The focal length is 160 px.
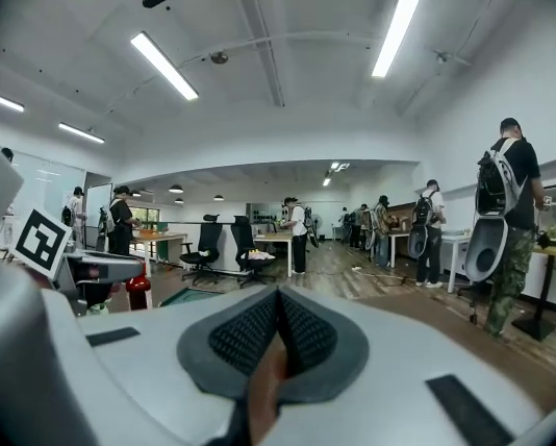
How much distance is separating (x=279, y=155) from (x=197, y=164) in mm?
1812

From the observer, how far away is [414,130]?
2246 mm

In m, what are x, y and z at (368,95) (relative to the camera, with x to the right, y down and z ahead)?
(1.589, -2.221, 2.018)

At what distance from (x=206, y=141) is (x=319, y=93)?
2.54 metres

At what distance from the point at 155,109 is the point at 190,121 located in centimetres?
93.7

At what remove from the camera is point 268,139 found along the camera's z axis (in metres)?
2.80

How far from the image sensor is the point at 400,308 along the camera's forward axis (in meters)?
0.41

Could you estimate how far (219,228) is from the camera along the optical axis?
2.73 m

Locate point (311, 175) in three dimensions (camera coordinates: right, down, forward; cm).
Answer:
(117.2, -163.5, 520.5)

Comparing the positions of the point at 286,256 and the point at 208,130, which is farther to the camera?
the point at 286,256

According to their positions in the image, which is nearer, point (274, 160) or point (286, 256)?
point (274, 160)

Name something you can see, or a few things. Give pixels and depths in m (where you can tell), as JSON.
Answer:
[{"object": "box", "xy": [192, 297], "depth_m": 0.404}, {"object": "bottle", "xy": [139, 291]}]

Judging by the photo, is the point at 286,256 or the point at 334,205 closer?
the point at 286,256

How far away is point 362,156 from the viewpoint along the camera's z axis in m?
2.51

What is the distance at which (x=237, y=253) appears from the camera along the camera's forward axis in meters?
2.45

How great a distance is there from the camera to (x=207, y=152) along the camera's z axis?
3.02 metres

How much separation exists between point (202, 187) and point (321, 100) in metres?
5.01

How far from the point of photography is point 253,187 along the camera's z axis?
5.48 metres
